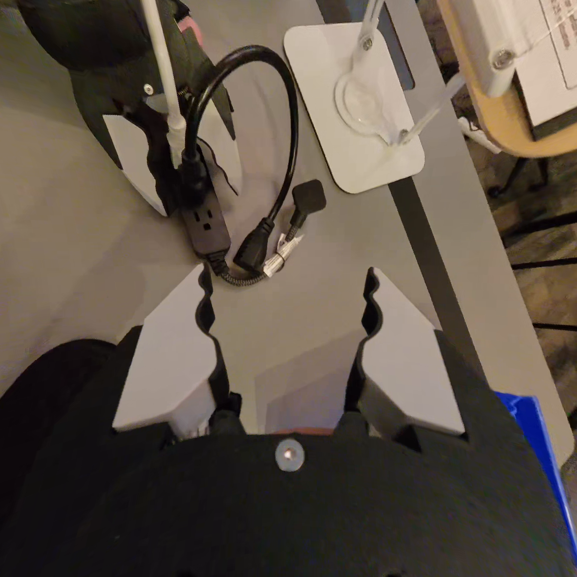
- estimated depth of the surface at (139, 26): 4.0 inches
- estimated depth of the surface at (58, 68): 9.5 inches
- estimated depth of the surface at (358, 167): 13.1 inches
